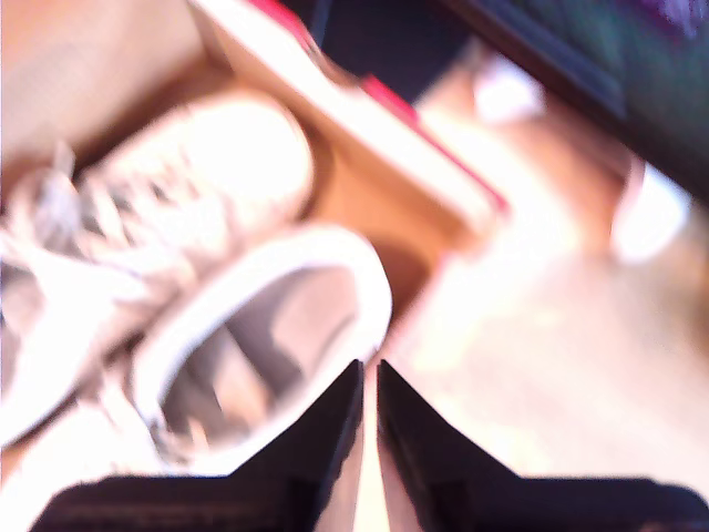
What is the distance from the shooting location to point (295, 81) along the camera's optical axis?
0.255 m

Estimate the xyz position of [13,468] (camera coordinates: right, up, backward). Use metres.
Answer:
(-0.188, -0.110, -0.273)

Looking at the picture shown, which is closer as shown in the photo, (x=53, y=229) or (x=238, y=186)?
(x=53, y=229)

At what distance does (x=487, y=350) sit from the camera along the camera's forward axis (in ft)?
1.047

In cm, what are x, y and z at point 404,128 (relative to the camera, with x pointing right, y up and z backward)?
(1.9, 6.1, -22.4)

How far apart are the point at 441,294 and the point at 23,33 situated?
0.832 feet

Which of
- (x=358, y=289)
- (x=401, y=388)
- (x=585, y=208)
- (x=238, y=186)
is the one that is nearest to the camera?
(x=401, y=388)

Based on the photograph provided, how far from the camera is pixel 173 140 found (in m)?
0.284

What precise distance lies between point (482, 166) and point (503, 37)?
12.6cm

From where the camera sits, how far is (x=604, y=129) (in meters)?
0.227

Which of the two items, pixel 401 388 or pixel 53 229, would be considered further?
pixel 53 229

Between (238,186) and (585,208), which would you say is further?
(585,208)

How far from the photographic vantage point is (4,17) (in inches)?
8.44

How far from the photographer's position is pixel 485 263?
0.330 metres

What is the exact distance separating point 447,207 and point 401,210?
0.074 meters

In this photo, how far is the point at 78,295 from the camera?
0.795 ft

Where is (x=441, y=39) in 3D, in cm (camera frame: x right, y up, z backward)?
(5.5, 15.6, -34.7)

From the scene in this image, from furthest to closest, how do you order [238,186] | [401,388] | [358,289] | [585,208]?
[585,208] > [238,186] > [358,289] > [401,388]

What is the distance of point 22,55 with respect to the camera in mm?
222

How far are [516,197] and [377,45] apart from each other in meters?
0.139

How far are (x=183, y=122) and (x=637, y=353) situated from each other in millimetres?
312

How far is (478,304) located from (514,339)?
3.2cm

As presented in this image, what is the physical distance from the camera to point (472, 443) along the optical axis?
0.289ft
